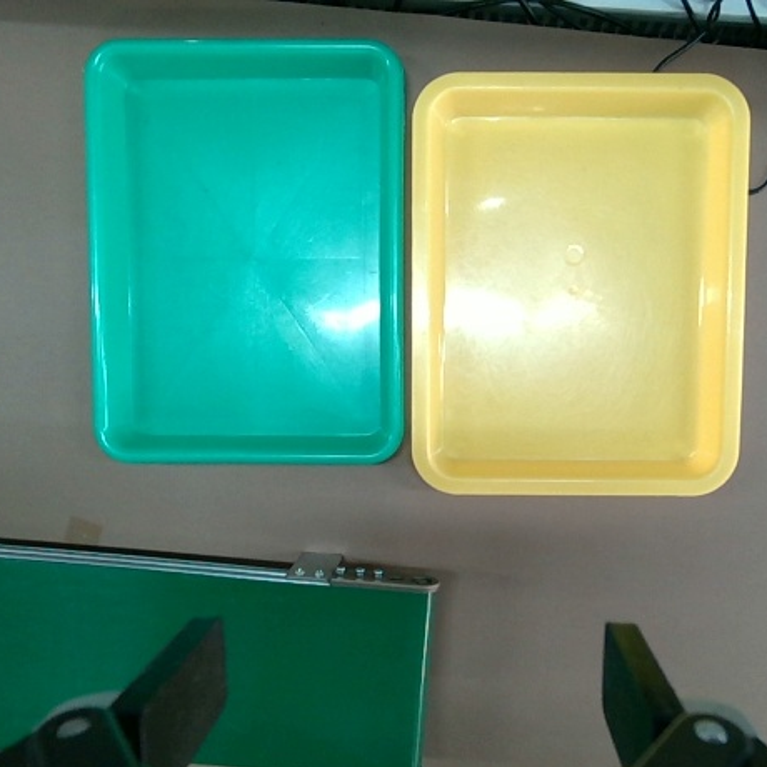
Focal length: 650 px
Compute the distance along the gripper's forward axis from the finger tips to the yellow tray at column 579, row 232.
[a] 22.9 cm
[b] 39.1 cm
[b]
Is the target, the yellow tray at column 579, row 232, left or right of where the fingers are?
[a] left
[b] right
[b]
To aim straight at the yellow tray at column 579, row 232, how far up or down in the gripper's own frame should the gripper travel?
[a] 15.7 cm down
[b] 15.7 cm up
[b]
